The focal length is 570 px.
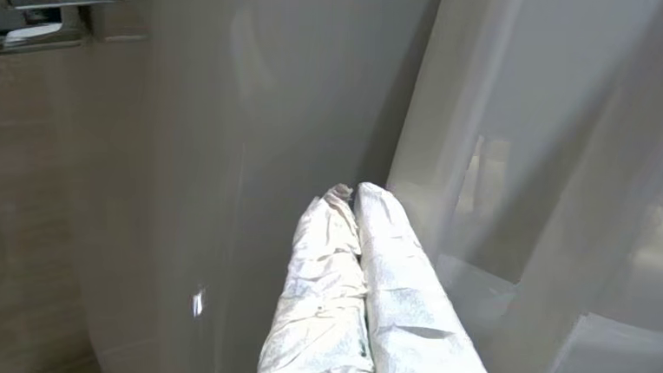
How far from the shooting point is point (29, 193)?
43.7 centimetres

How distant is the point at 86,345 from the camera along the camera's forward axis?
55.2cm

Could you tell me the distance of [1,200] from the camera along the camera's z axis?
426mm

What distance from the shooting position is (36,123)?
414 millimetres

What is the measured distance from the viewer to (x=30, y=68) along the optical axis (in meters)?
0.394

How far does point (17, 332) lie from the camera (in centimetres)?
49.6
